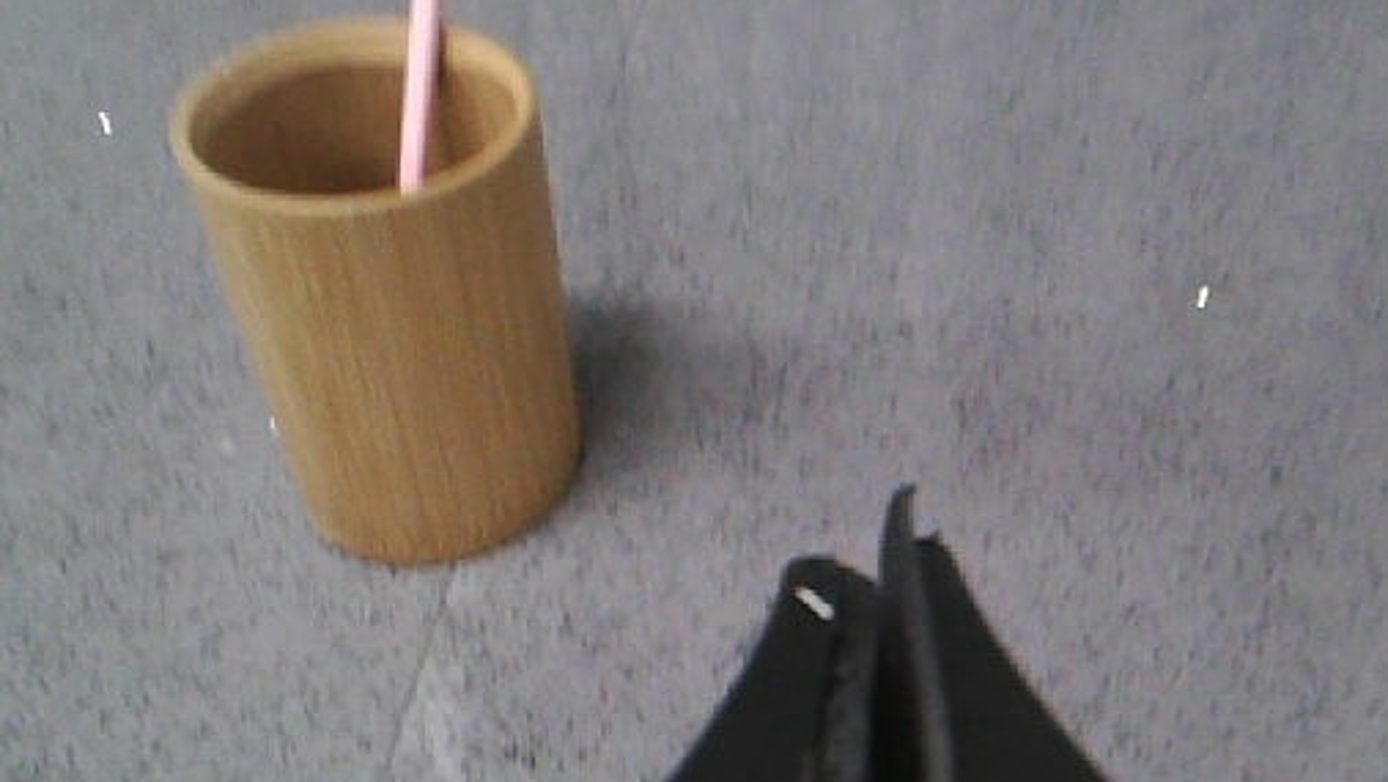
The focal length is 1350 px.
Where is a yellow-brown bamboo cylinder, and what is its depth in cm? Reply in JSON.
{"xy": [401, 316], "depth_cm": 31.4}
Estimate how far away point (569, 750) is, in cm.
34.0
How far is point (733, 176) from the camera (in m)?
0.519
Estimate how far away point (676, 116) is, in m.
0.550
